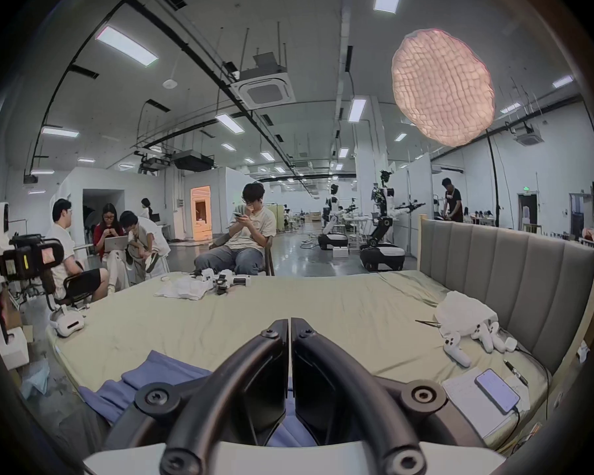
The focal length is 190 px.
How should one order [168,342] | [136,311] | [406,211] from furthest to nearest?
[406,211] > [136,311] > [168,342]

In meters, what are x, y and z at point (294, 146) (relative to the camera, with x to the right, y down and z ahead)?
(-0.124, -4.229, 8.089)

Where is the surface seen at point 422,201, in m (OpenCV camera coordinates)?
(2.056, -0.586, 2.589)

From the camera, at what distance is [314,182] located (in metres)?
7.87

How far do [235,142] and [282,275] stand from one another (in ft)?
22.79

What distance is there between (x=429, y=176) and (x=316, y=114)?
19.492 ft

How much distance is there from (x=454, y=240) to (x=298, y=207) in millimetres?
7378

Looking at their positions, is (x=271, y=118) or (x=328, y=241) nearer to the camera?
(x=328, y=241)

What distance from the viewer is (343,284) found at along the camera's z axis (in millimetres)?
1056

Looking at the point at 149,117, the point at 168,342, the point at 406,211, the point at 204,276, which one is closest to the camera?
the point at 168,342

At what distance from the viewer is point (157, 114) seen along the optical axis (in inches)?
191.78

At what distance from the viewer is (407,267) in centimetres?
264.7

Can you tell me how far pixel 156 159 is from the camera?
5793 mm

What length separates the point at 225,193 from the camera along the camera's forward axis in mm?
7133

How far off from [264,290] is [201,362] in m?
0.59

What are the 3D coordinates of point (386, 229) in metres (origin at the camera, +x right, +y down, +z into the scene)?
(1.398, -0.122, 2.703)

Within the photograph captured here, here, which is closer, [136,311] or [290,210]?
[136,311]

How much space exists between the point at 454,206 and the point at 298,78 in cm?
555.1

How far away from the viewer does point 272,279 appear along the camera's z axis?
121.1 centimetres

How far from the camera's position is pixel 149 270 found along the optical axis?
1.77 meters

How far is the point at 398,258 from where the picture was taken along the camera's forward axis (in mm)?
2542

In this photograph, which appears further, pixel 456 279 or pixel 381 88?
pixel 381 88

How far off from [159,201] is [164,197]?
1.001 ft
